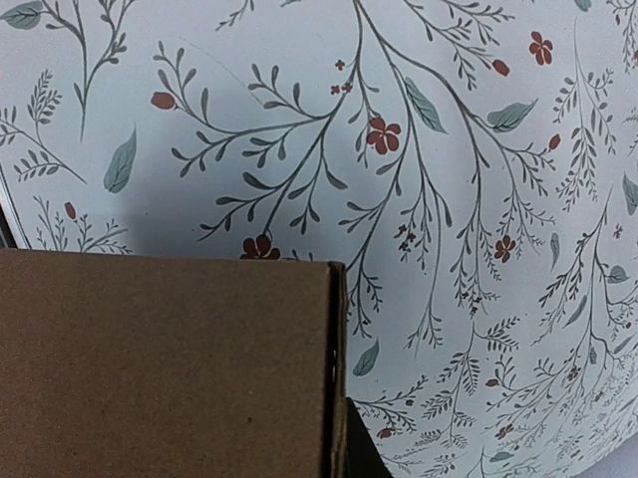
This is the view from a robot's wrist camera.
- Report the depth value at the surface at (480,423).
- 21 centimetres from the camera.
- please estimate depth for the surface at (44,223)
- Around 13 centimetres.
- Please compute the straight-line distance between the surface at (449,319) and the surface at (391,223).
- Around 7 centimetres, point to point.
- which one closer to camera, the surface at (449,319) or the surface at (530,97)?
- The surface at (530,97) is nearer.
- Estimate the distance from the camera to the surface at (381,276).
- About 16 centimetres.
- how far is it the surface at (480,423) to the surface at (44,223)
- That's roughly 31 centimetres.
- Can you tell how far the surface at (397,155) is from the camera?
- 14 centimetres from the camera.
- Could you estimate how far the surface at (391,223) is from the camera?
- Roughly 15 centimetres from the viewpoint.
